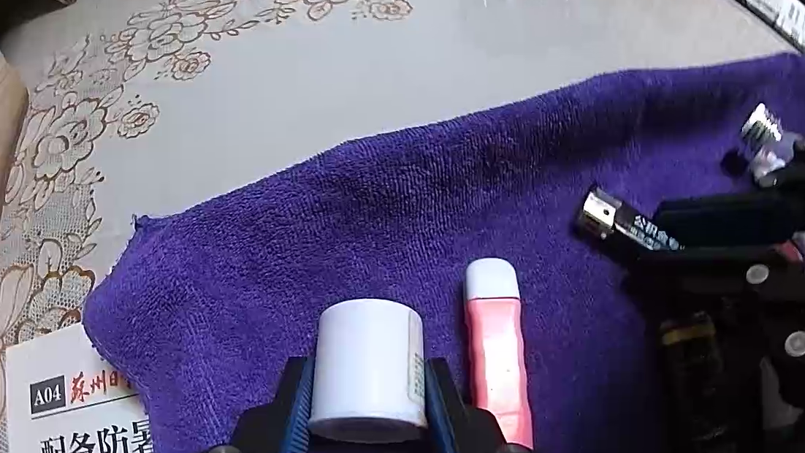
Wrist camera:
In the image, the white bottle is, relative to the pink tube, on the left.
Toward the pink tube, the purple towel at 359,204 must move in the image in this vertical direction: down.
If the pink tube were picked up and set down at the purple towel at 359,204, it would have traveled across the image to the left.
